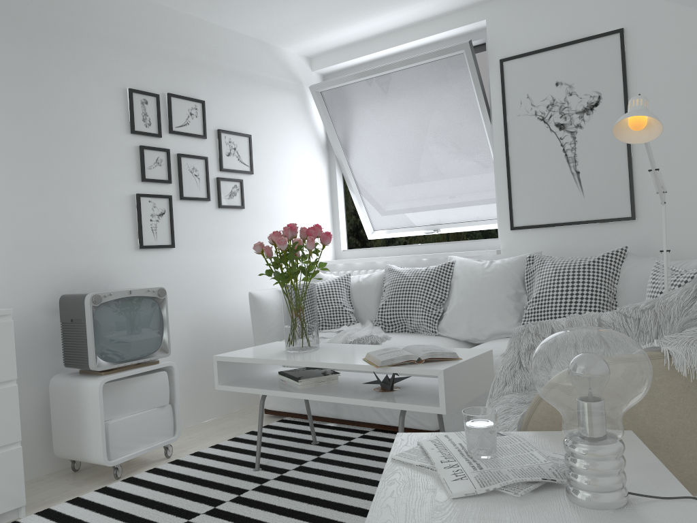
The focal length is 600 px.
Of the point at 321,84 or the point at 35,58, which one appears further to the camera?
the point at 321,84

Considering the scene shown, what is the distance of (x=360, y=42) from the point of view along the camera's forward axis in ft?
14.4

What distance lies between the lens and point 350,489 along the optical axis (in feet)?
7.94

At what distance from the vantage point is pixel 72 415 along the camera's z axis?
2728 mm

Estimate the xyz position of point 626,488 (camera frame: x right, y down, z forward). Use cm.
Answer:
(44, 36, 96)

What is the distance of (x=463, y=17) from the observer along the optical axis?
3.93 meters

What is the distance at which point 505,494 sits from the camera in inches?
39.9

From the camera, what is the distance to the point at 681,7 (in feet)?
10.5

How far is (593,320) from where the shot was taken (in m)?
1.94

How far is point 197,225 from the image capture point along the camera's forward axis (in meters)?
3.68

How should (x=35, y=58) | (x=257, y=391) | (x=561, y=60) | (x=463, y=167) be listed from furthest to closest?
1. (x=463, y=167)
2. (x=561, y=60)
3. (x=35, y=58)
4. (x=257, y=391)

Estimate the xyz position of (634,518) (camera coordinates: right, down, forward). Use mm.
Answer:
(424, 382, 897)

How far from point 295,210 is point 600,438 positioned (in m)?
3.64

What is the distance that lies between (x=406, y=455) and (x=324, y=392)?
52.4 inches

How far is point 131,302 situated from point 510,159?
238cm

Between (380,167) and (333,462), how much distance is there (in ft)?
8.27

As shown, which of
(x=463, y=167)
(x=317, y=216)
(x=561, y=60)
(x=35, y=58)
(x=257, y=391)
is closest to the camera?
(x=257, y=391)

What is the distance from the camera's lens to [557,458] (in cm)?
113

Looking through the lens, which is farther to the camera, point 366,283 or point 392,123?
point 392,123

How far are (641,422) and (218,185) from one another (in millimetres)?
2988

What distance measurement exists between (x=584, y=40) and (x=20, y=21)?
2.99 metres

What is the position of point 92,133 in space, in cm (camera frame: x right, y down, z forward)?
(-133, -66, 314)

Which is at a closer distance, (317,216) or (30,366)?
(30,366)
